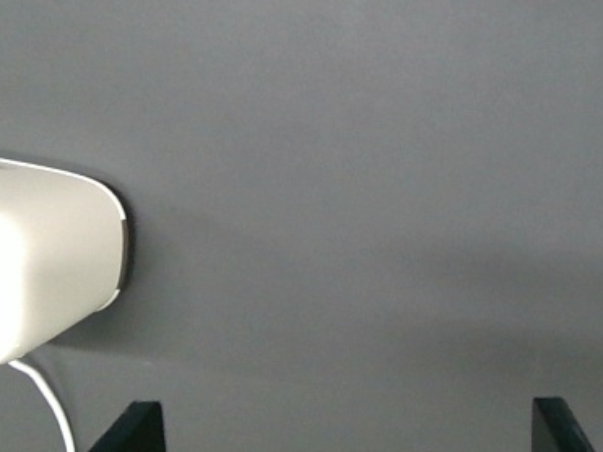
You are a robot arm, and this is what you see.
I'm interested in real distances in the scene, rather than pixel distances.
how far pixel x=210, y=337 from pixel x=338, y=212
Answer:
Close to 0.183 metres.
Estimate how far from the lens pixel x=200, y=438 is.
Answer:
It's roughly 0.671 metres from the lens.
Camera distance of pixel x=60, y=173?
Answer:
Somewhere near 0.624 metres.
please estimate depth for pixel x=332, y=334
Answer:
Pixel x=332, y=334 sits about 0.614 metres away.
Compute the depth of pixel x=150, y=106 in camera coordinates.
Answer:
Close to 0.605 metres.
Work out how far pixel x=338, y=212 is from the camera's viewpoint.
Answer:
It's 0.587 metres away.
